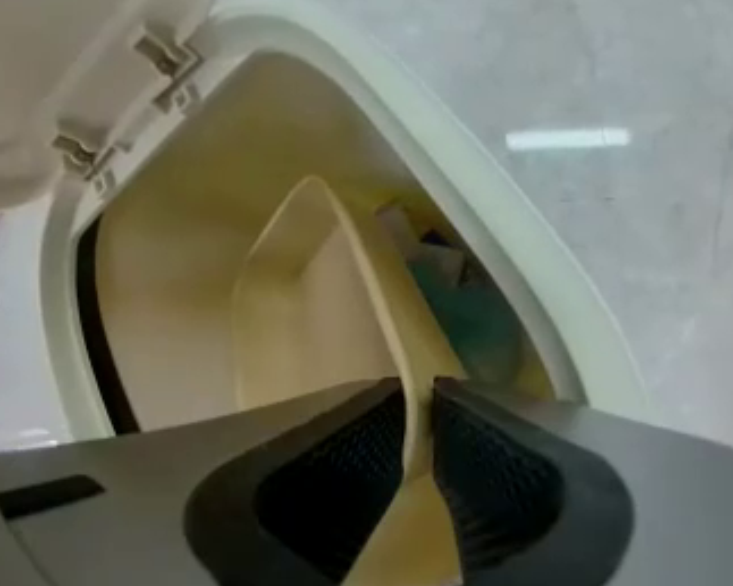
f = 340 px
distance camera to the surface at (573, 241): 15.8 in
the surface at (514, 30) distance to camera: 16.5 in
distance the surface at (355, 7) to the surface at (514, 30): 12.4 in
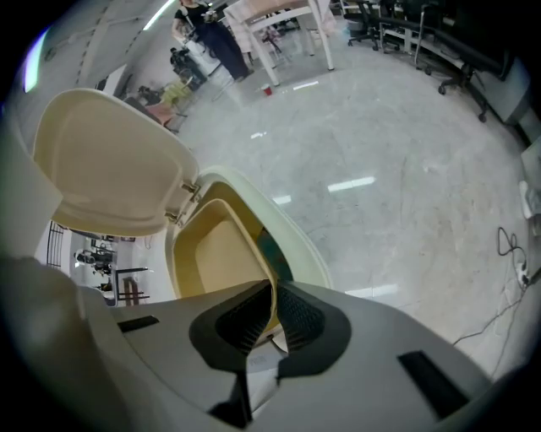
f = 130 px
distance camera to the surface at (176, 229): 7.9 in
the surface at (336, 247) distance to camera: 16.5 in
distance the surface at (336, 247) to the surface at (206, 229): 16.0 in
